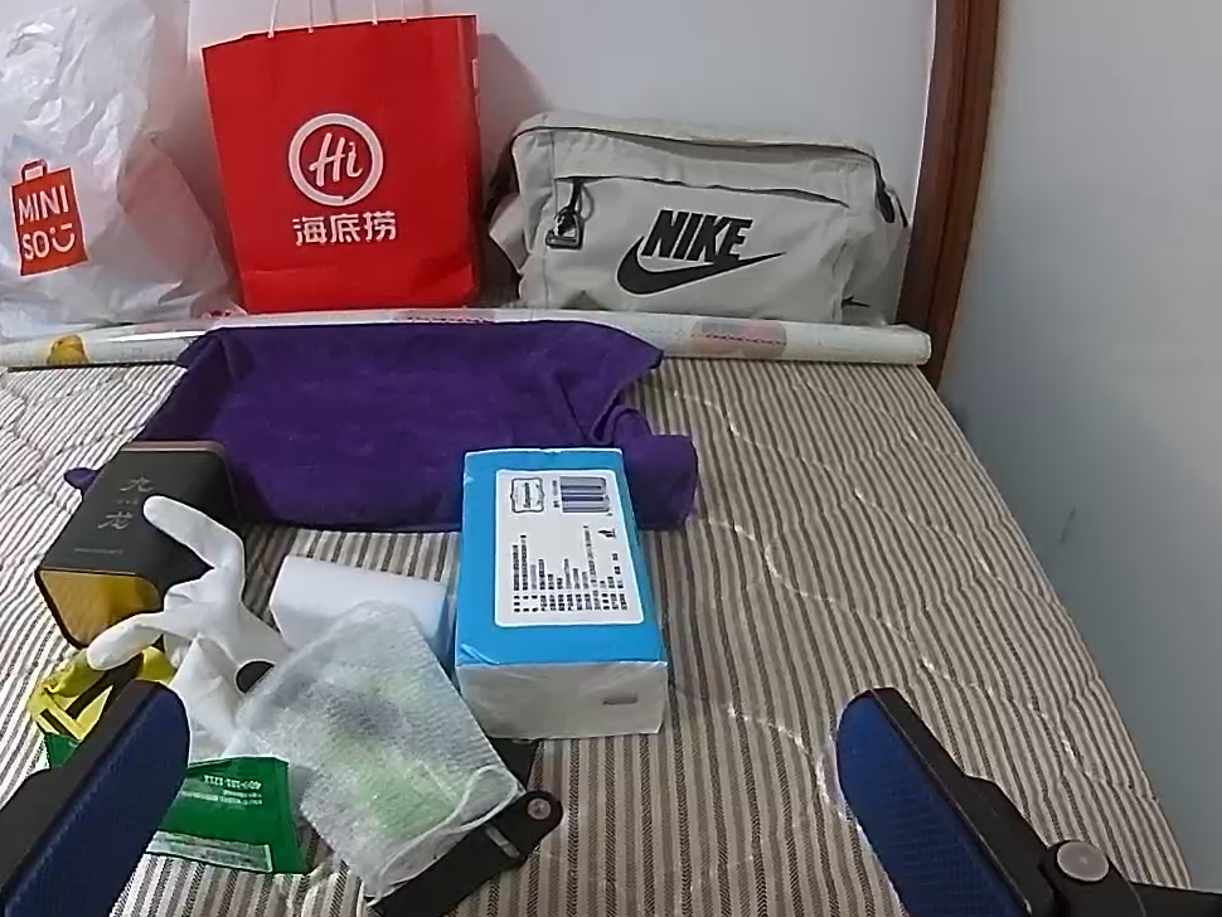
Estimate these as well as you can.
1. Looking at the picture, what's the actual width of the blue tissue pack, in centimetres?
8.7
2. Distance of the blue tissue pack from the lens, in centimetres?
33.1
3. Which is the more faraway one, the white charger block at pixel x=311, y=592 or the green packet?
white charger block
